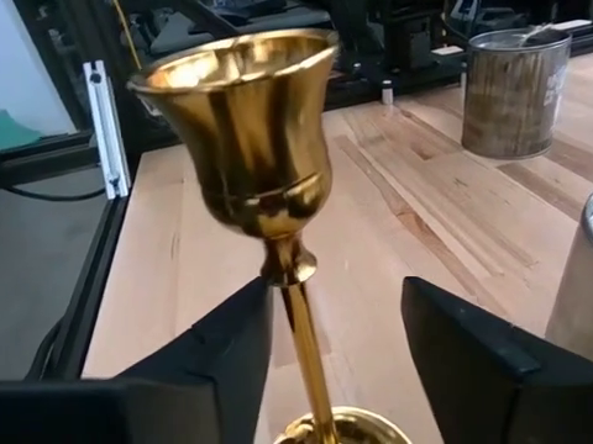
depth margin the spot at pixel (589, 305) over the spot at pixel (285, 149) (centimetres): 5
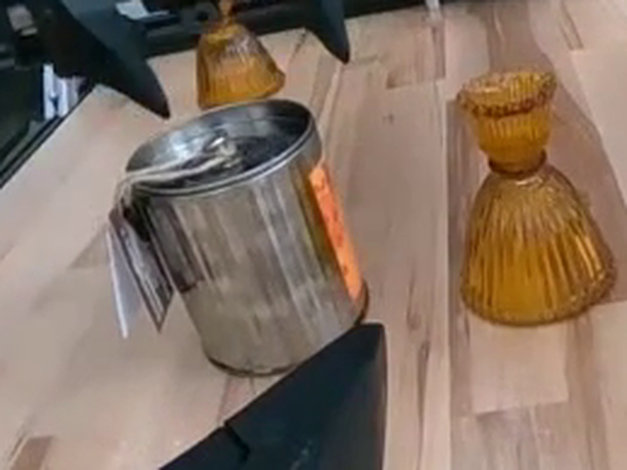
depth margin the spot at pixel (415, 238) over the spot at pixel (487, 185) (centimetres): 7
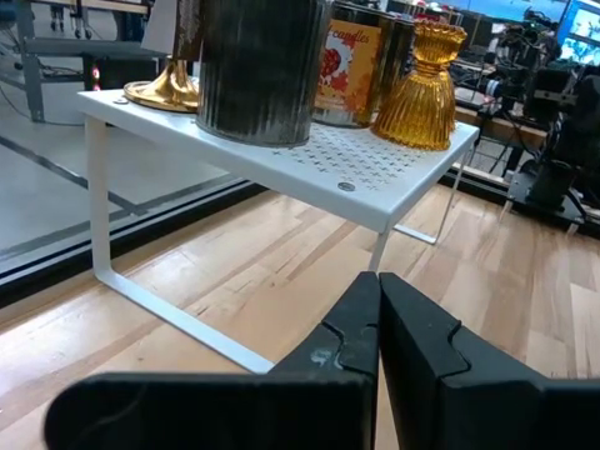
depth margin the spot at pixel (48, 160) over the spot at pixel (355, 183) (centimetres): 240
